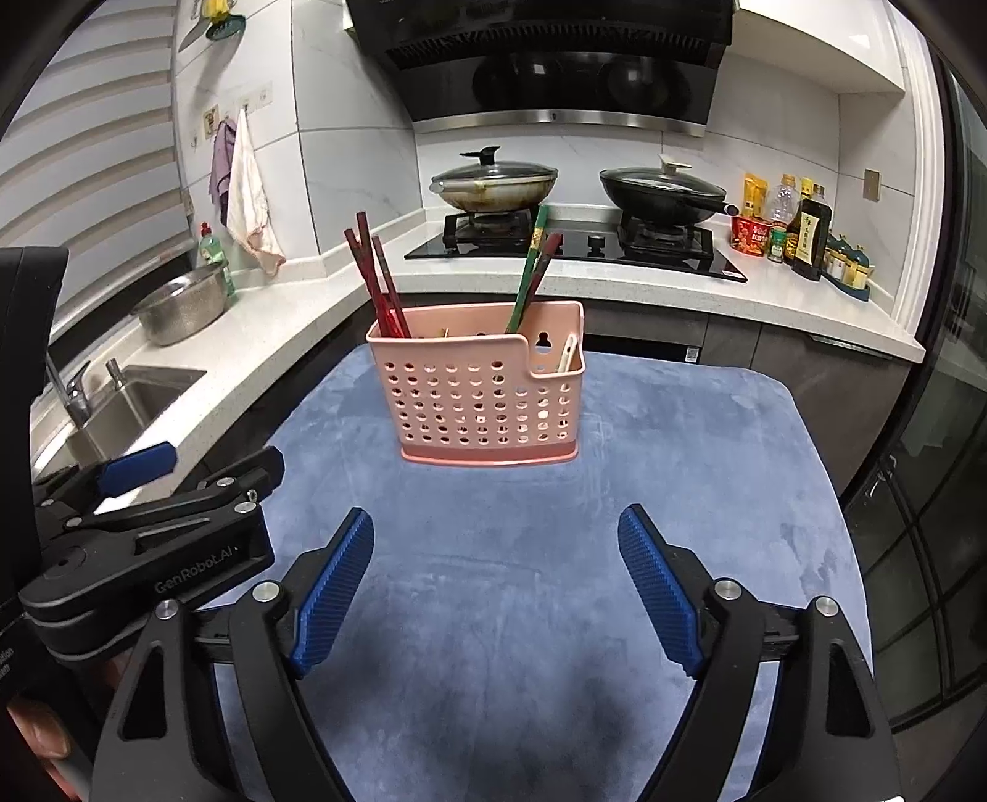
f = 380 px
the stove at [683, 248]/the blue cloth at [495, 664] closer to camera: blue cloth
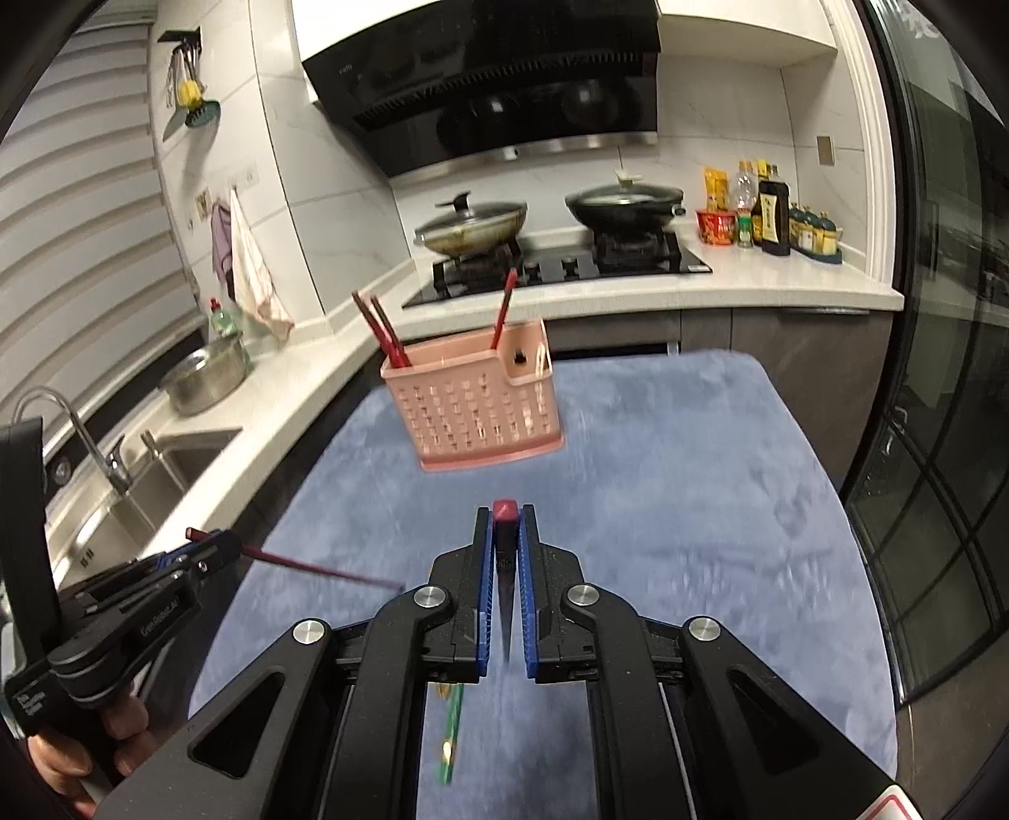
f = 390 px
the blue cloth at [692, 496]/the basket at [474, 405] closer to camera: blue cloth
